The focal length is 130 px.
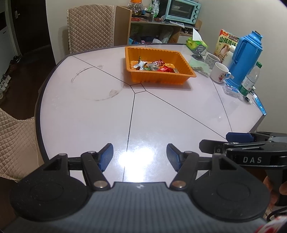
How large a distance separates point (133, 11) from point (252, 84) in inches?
47.24

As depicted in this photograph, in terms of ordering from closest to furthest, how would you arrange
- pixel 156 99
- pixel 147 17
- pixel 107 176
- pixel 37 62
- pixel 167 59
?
pixel 107 176
pixel 156 99
pixel 167 59
pixel 147 17
pixel 37 62

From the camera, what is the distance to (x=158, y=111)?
1.438ft

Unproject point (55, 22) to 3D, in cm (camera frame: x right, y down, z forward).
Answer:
(-86.9, -93.2, 91.9)

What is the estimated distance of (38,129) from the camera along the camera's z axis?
0.33 metres

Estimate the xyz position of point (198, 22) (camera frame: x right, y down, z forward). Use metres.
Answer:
(0.706, -1.102, 1.239)

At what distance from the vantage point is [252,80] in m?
0.46

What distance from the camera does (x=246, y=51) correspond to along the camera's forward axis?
1.517ft

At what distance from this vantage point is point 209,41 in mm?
1239

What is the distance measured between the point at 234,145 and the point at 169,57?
0.59 meters

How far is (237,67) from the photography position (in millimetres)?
548

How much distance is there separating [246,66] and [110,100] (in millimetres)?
693

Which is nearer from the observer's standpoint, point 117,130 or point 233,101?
point 117,130

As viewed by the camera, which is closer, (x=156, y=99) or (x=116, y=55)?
(x=156, y=99)

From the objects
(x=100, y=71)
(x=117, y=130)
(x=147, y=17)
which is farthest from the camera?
(x=147, y=17)

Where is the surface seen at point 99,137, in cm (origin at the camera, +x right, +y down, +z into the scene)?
(-11.2, 6.7, 35.3)

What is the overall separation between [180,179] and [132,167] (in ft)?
0.90

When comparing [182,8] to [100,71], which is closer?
[100,71]

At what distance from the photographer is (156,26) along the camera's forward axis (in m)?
1.45

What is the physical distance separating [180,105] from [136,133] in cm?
20.2

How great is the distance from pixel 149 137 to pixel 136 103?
0.13 m

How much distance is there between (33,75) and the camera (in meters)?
1.55

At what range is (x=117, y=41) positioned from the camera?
134.6cm
